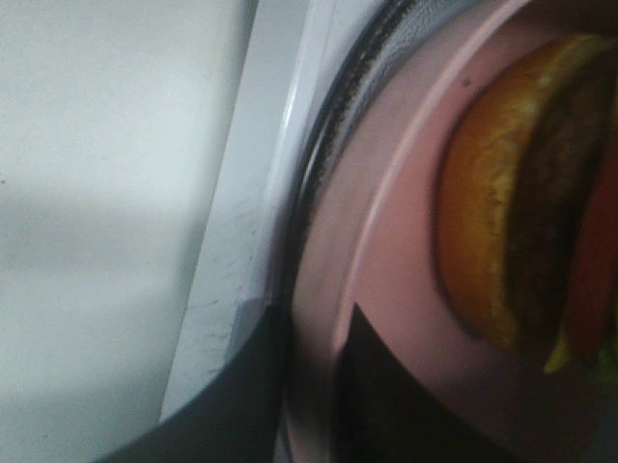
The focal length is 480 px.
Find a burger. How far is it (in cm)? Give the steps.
Pixel: (512, 213)
Opposite edges: (527, 56), (527, 352)
Apparent span = 352 − 56 = 296 px
Actual span ≈ 9.1 cm
Distance = focal length × actual span / apparent span = 480 × 9.1 / 296 = 14.8 cm
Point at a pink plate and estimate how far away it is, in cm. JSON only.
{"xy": [386, 251], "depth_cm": 13.9}
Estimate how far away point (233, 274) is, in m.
0.127
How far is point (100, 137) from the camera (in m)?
0.144
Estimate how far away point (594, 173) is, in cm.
12.4
